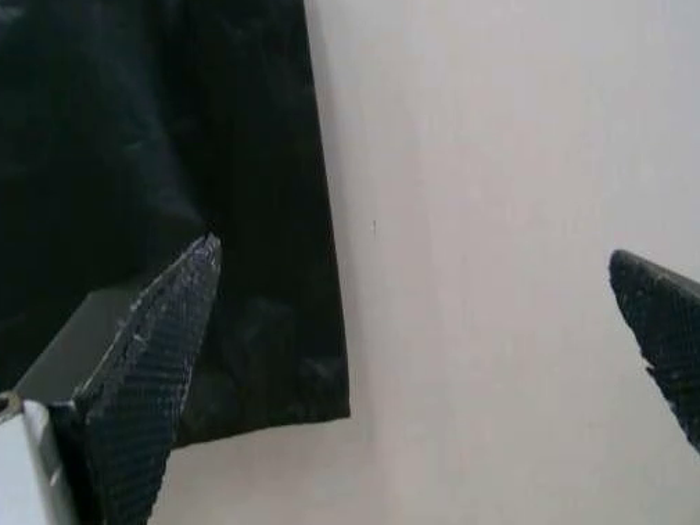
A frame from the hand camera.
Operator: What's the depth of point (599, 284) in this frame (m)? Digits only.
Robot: 0.467
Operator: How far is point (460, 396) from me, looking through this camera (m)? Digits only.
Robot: 0.505
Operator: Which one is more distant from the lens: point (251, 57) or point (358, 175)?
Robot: point (358, 175)
